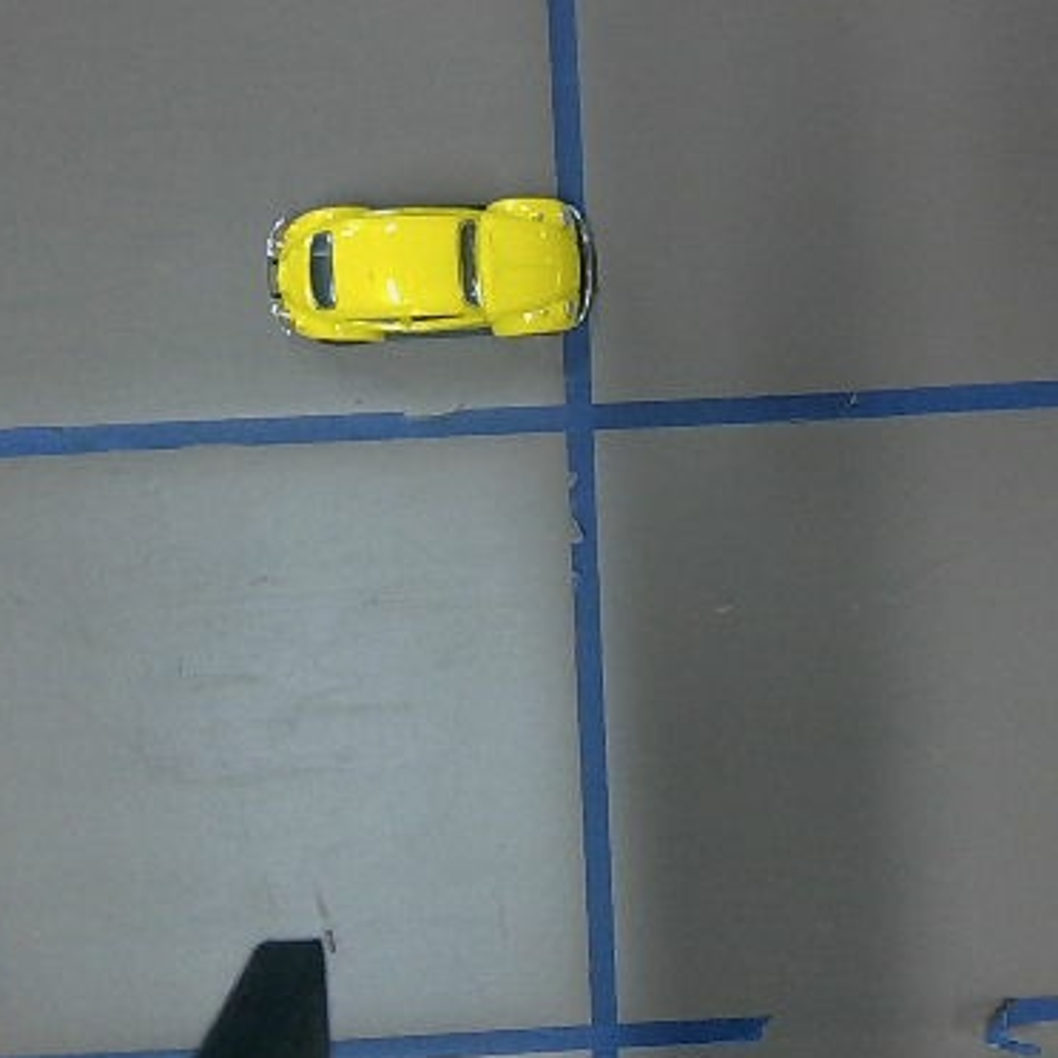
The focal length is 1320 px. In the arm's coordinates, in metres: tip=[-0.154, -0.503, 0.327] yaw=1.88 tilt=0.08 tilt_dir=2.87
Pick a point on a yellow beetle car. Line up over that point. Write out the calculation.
Yellow beetle car: pixel (359, 274)
Going straight down, the gripper lands at: (621, 610)
Offset right in the picture ≈ -0.086 m
Offset up in the picture ≈ 0.121 m
Picture right, in the arm's axes = (cos(yaw), sin(yaw)) = (cos(1.88), sin(1.88)) = (-0.304, 0.953)
Picture up, in the arm's axes = (-sin(yaw), cos(yaw)) = (-0.953, -0.304)
Move = offset right × picture right + offset up × picture up = -0.086 × (-0.304, 0.953) + 0.121 × (-0.953, -0.304) = (-0.089, -0.119) m
New position = tip + move = (-0.154, -0.503) + (-0.089, -0.119) = (-0.243, -0.622) m
Distance to move = √((-0.089)² + (-0.119)²) = 0.149 m
Already lined up (within 0.02 m)? 0.149 ≥ 0.02, so no
